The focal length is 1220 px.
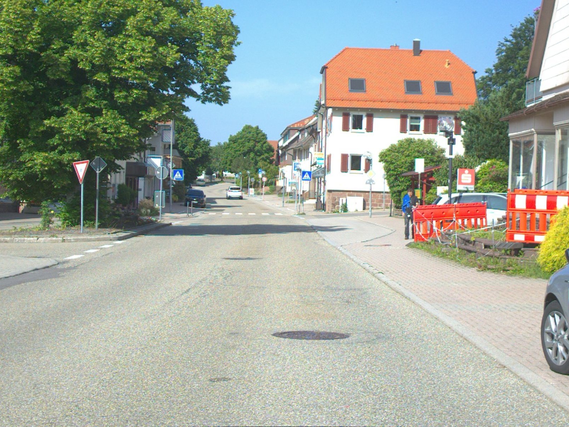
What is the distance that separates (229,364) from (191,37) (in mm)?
33069

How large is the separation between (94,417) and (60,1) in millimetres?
34950

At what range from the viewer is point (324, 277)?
72.5 feet

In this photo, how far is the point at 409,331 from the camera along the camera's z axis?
1335 cm

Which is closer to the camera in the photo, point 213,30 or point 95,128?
point 95,128

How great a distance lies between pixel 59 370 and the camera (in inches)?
408

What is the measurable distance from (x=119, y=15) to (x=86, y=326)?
27.2 meters

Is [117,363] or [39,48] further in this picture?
[39,48]

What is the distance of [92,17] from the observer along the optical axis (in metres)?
39.5

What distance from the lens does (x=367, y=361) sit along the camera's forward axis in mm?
11147

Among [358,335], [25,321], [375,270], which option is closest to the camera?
[358,335]

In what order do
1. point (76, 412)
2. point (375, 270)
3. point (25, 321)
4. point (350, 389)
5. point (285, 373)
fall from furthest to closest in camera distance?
point (375, 270), point (25, 321), point (285, 373), point (350, 389), point (76, 412)

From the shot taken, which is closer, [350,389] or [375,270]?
[350,389]

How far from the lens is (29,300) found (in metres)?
17.0

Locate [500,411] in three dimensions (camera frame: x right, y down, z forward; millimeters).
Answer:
(1514, 1375, 8541)

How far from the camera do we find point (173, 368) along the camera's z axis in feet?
34.7

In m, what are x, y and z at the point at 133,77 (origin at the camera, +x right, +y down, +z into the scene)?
(-4.88, -4.38, 39.51)

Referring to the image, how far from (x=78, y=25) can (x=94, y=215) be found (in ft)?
22.2

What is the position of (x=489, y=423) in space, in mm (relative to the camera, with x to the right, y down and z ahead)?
(1382, 1406, 8230)

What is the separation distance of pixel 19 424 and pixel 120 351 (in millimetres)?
3658

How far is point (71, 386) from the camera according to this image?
942cm

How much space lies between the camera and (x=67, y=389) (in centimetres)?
941

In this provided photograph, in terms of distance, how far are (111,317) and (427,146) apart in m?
55.9
